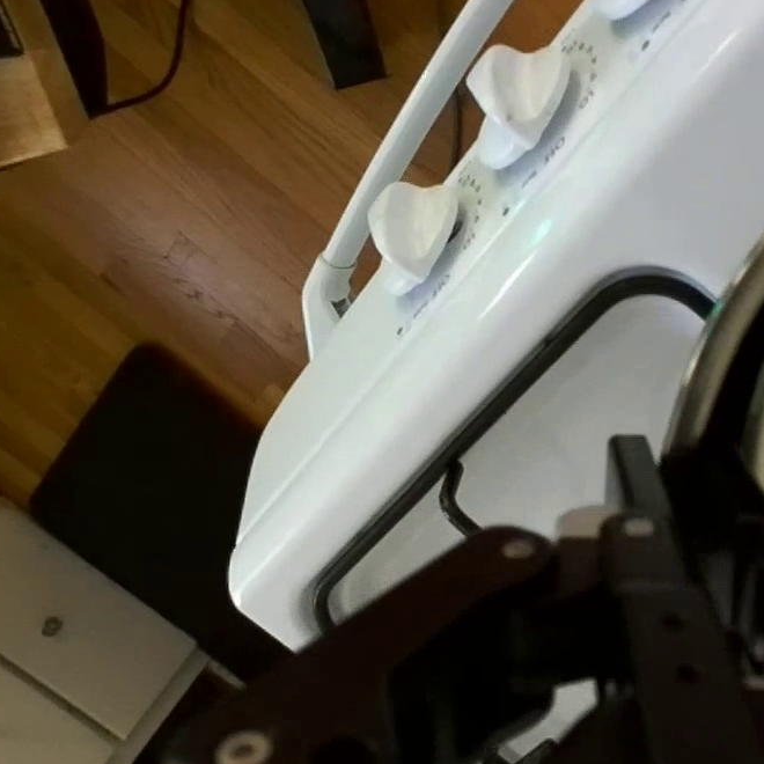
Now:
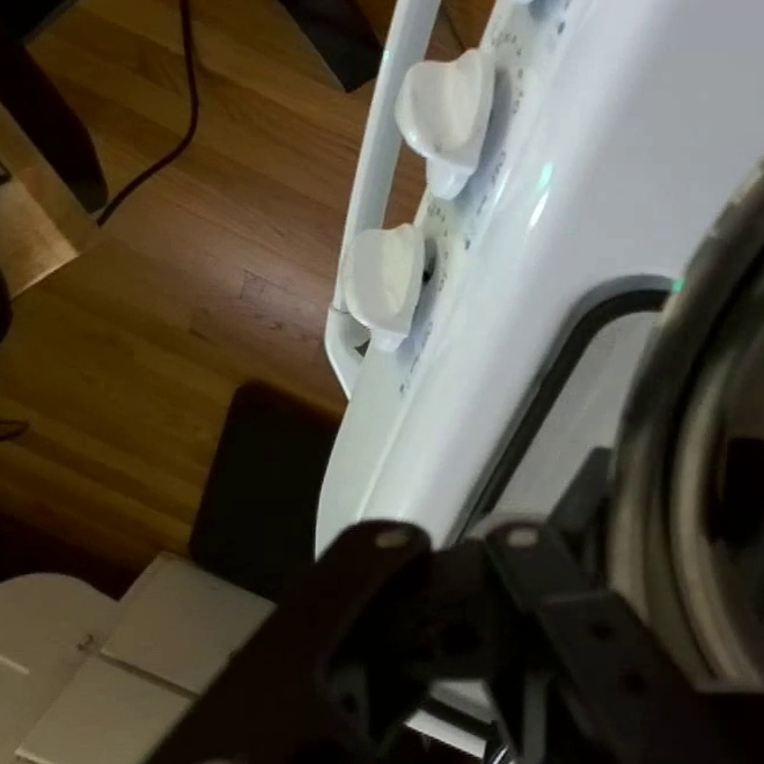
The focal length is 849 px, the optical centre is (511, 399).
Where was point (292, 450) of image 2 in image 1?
[173, 423]
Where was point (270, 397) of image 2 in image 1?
[165, 363]
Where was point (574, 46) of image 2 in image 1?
[654, 63]
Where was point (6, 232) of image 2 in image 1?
out of view
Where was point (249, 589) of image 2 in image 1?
[81, 556]
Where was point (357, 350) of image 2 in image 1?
[333, 304]
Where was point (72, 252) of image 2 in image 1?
[60, 143]
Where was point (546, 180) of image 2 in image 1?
[607, 164]
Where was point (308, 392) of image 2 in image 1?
[205, 367]
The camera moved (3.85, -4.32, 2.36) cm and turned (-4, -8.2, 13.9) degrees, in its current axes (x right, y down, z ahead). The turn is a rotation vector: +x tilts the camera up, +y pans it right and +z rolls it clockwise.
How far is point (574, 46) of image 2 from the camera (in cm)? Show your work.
In image 1: (654, 63)
Lens distortion: small
Corrected for the turn = (654, 63) rotated by (4, 8.2, -13.9) degrees = (689, -60)
Shift in x = 689 − 574 = 115 px
Pixels from centre = 689 − 511 = 178 px
Depth = (focal length × move right − pixels from centre × move ahead) ÷ shift = (849 × 3.85 − 178 × 2.36) ÷ 115 = (3268.65 − 420.08) ÷ 115 = 2848.57 ÷ 115 = 24.8 cm
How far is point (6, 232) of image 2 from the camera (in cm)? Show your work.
In image 1: out of view, so can't triangulate
Estimated depth ≈ 54.0 cm
